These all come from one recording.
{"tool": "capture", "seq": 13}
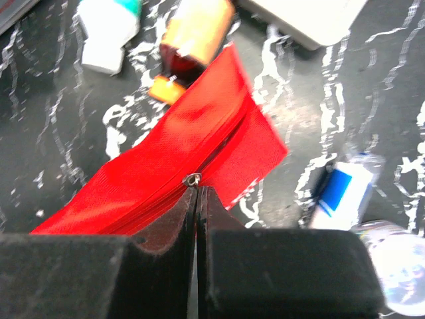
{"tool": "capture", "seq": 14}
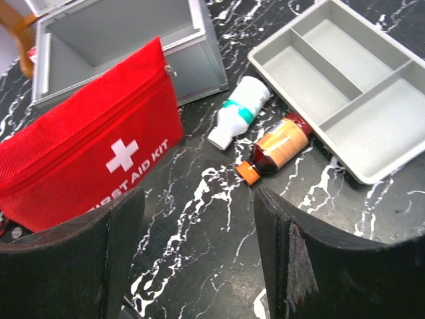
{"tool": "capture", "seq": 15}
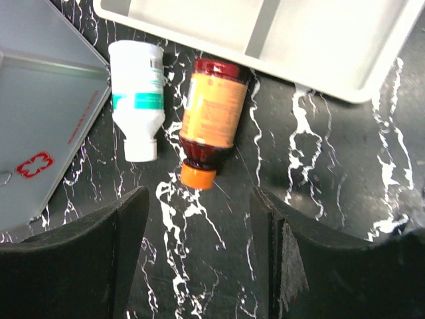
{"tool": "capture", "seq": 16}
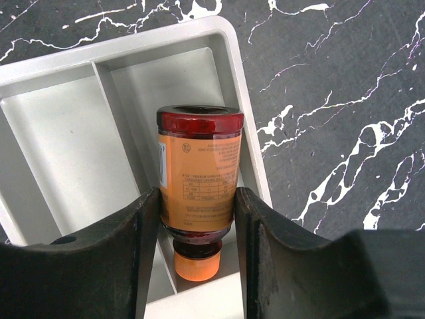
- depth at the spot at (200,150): 4.7 inches
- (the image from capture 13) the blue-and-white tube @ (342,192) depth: 8.4 inches
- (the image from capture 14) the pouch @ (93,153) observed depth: 8.8 inches
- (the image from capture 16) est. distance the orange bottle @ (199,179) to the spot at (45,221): 4.3 inches
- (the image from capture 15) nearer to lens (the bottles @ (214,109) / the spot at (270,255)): the spot at (270,255)
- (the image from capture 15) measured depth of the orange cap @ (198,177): 8.3 inches
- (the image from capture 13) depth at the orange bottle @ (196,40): 7.7 inches
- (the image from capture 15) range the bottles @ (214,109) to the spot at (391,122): 4.9 inches
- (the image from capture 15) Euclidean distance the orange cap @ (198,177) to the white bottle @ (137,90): 3.4 inches
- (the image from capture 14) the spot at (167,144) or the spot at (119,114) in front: the spot at (119,114)
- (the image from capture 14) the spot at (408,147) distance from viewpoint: 11.8 inches
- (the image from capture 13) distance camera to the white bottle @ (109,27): 7.9 inches
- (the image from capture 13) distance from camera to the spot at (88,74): 9.5 inches
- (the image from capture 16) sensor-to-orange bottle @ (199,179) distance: 4.9 inches
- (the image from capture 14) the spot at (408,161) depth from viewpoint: 11.8 inches
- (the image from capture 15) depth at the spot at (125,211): 4.1 inches
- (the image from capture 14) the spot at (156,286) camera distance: 13.6 inches
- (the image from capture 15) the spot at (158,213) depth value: 10.9 inches
